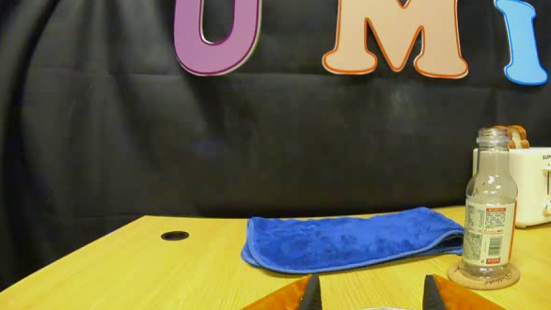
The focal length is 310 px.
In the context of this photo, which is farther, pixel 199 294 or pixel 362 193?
pixel 362 193

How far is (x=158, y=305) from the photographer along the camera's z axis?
28.2 centimetres

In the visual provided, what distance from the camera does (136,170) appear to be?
670 millimetres

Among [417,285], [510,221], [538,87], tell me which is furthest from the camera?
[538,87]

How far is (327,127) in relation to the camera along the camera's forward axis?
0.63 metres

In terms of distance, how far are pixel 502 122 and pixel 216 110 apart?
0.67 metres

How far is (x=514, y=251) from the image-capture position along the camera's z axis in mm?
303

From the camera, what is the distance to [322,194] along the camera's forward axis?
65.9 centimetres

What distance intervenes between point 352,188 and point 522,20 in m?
0.67

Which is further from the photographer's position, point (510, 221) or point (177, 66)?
point (177, 66)

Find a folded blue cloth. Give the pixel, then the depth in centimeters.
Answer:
(351, 240), 42.1 centimeters

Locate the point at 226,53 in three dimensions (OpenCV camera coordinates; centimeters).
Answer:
(-11.6, -23.8, 60.2)

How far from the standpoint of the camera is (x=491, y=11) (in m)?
0.53

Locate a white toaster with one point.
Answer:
[538, 184]

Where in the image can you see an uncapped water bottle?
[489, 206]

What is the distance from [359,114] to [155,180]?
19.74 inches

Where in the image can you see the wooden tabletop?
(120, 290)

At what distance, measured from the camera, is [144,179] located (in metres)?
0.68

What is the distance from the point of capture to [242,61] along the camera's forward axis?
59.4 centimetres

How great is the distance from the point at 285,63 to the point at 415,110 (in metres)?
0.31

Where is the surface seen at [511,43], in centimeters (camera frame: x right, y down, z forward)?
(55.4, -32.5, 52.4)

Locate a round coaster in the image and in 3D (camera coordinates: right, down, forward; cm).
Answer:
(491, 285), at (21.8, 16.7, 23.4)
